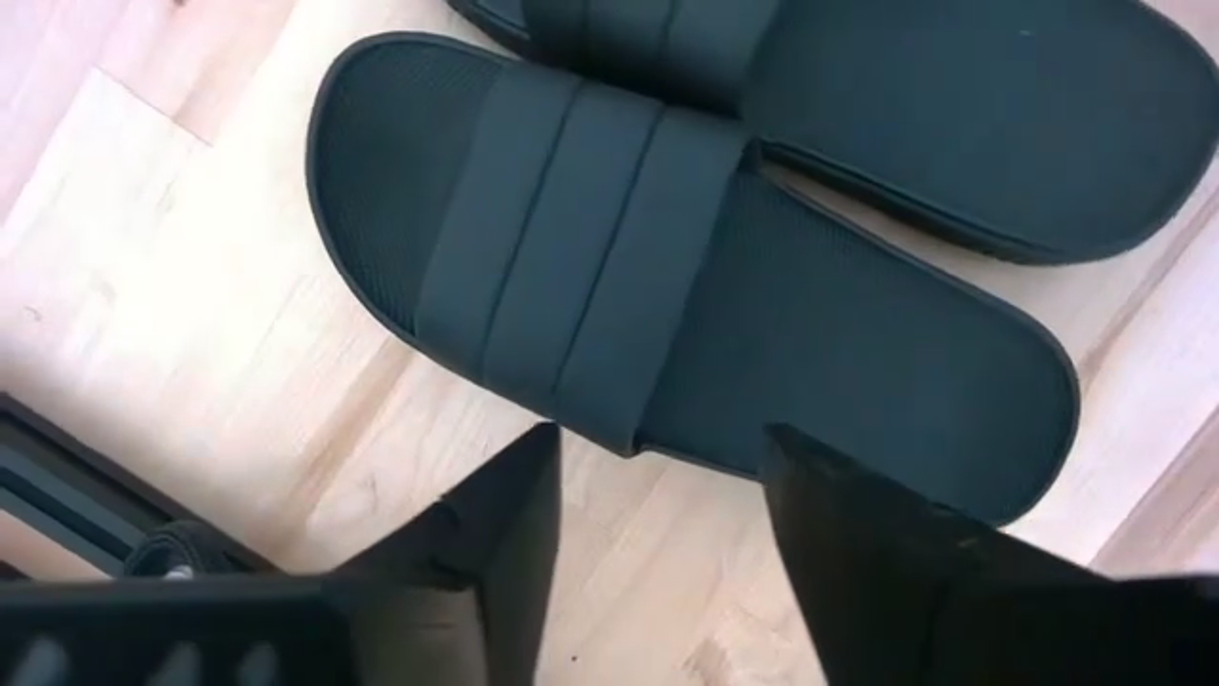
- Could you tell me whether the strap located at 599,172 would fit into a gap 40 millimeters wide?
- no
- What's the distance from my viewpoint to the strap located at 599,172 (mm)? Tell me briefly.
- Seen from the camera, the strap located at 599,172 lies at a depth of 153 millimeters.
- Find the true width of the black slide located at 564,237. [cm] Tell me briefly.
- For the black slide located at 564,237, the width is 9.1 centimeters.
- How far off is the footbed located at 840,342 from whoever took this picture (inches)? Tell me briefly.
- The footbed located at 840,342 has a depth from the camera of 7.3 inches.
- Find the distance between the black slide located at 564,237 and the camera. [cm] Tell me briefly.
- The black slide located at 564,237 lies at roughly 15.4 centimeters from the camera.
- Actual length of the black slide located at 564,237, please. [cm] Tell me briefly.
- The estimated length of the black slide located at 564,237 is 23.9 centimeters.
